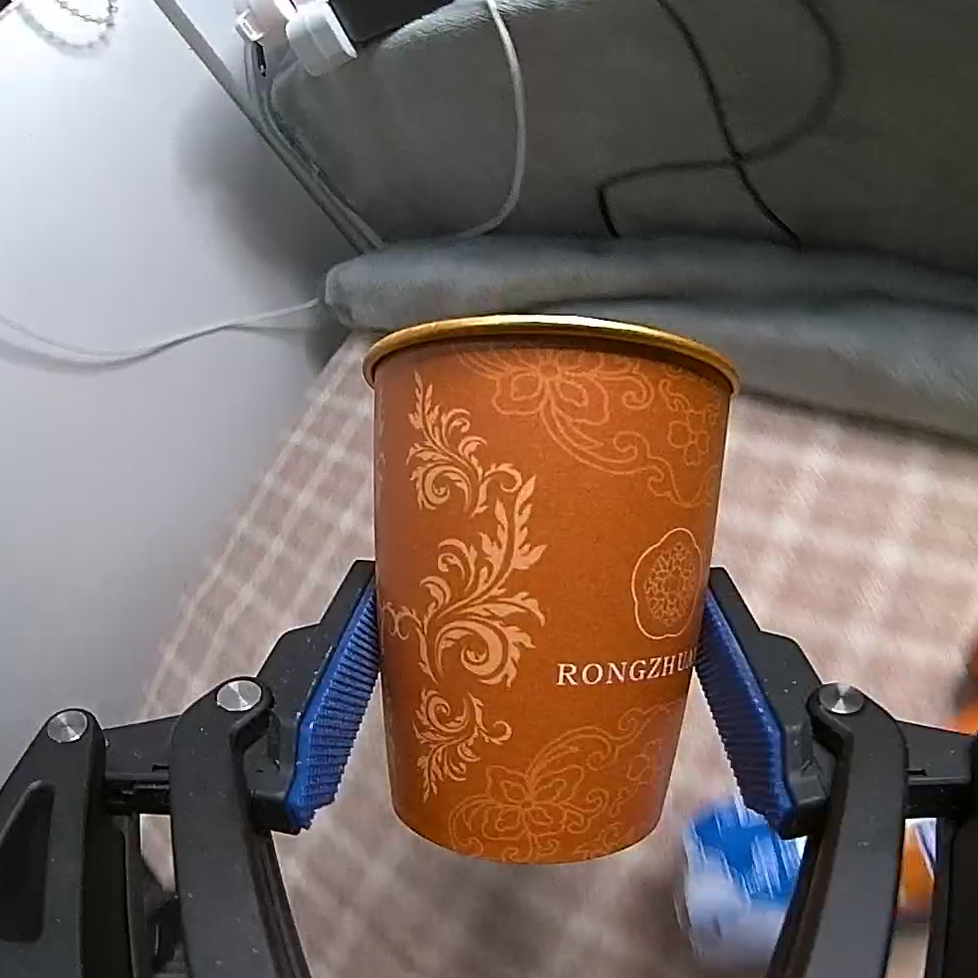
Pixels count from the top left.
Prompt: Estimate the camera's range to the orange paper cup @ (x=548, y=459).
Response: ~7.3 cm

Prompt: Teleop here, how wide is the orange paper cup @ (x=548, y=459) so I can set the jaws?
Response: ~4.8 cm

